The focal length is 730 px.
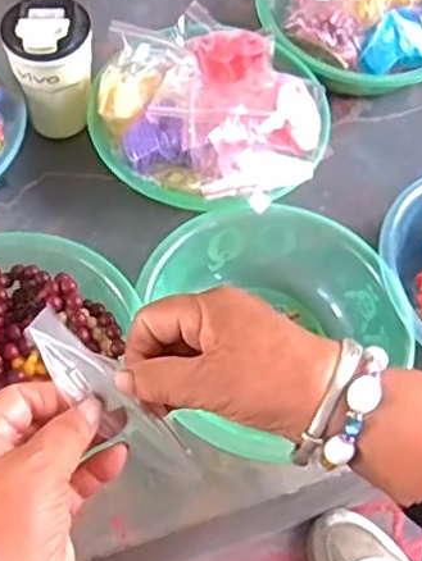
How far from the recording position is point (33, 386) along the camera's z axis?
0.35m

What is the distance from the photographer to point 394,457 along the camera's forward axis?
0.33m

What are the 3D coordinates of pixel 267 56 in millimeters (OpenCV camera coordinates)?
(58, -236, 779)

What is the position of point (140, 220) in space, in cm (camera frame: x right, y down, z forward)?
(-7.4, -6.2, 75.3)

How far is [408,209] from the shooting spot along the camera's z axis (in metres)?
0.72

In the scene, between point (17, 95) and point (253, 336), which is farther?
point (17, 95)

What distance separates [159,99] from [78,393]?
0.42 m

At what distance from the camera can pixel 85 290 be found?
0.66m

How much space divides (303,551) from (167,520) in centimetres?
23.3

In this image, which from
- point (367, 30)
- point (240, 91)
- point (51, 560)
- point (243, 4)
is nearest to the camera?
point (51, 560)

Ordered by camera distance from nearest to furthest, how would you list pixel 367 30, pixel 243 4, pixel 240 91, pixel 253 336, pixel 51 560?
pixel 51 560 < pixel 253 336 < pixel 240 91 < pixel 367 30 < pixel 243 4

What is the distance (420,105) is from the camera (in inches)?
34.37

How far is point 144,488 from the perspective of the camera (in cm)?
62.1

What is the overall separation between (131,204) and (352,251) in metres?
0.23

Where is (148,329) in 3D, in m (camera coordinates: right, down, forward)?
(-0.032, 0.025, 0.362)

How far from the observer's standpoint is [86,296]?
655 millimetres

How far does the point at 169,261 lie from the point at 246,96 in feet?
0.62

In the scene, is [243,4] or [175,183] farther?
[243,4]

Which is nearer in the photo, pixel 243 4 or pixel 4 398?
pixel 4 398

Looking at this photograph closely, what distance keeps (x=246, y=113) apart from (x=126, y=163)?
12.3 centimetres

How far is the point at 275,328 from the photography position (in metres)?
0.34

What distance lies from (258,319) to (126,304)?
1.027ft

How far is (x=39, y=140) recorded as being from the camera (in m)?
0.79
